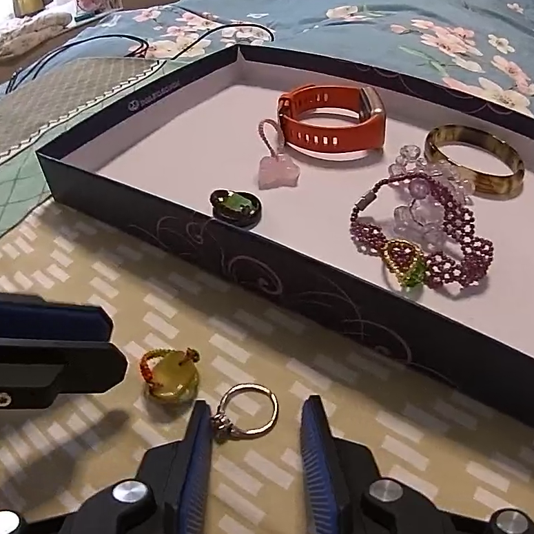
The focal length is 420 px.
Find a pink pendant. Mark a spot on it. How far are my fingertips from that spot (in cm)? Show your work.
Where the fingertips would meet: pixel (257, 426), depth ≈ 12.9 cm
Pink pendant: pixel (280, 169), depth ≈ 20.4 cm
Ahead = object depth − fingertip depth = 20.4 − 12.9 = 7.5 cm
Right of the fingertips ≈ 1.2 cm
Down from the fingertips ≈ -10.7 cm
Distance = √(ahead² + right² + down²) = √(7.5² + 1.2² + (-10.7)²) = 13.1 cm
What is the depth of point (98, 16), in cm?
185.0
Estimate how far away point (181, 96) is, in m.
0.261
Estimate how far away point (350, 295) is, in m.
0.129
